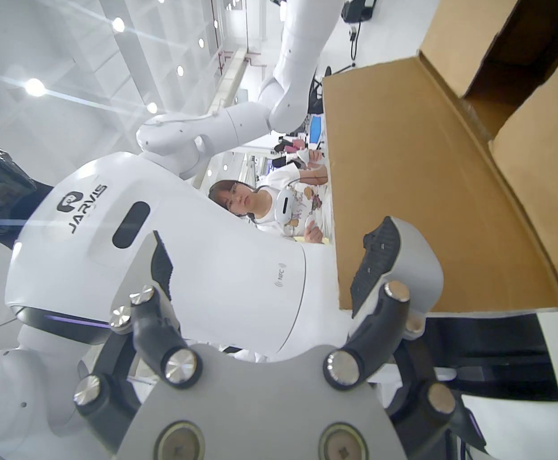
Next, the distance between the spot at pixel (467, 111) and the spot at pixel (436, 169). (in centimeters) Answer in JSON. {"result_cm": 6.7}
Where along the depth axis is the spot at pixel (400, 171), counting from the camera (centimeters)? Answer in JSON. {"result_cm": 17.2}
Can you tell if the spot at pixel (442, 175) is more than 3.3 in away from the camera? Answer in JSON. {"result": true}
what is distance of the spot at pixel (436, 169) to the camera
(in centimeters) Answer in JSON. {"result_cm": 16.3}
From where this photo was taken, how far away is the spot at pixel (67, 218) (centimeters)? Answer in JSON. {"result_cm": 23.5}
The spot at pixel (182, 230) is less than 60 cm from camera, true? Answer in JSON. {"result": true}
